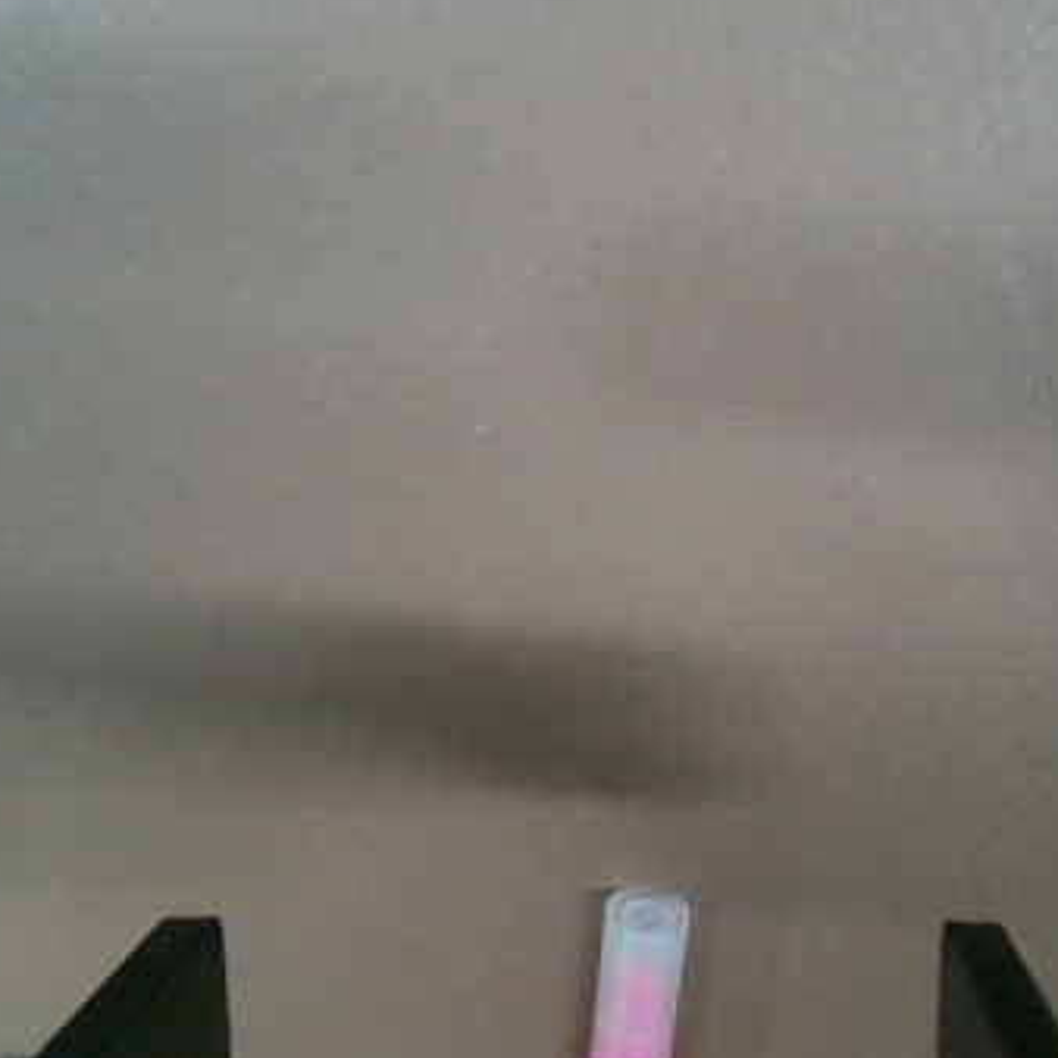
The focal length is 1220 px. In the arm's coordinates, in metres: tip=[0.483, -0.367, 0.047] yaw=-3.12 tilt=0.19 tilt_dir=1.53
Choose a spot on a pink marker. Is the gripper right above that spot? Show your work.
Pink marker: at (640, 918)
Going straight down, the gripper lands at: (606, 798)
Gap right in the image ≈ 0.006 m
Gap up in the image ≈ -0.023 m
Image right, in the arm's axes = (cos(yaw), sin(yaw)) = (cos(-3.12), sin(-3.12)) = (-1.000, -0.022)
Image up, in the arm's axes = (-sin(yaw), cos(yaw)) = (0.022, -1.000)
Move = gap right · image right + gap up · image up = 0.006 · (-1.000, -0.022) + (-0.023) · (0.022, -1.000) = (-0.007, 0.023) m
Target = tip + move = (0.483, -0.367) + (-0.007, 0.023) = (0.476, -0.344) m
Distance to move = √((-0.007)² + 0.023²) = 0.024 m
Lined up (within 0.02 m)? 0.024 ≥ 0.02, so no
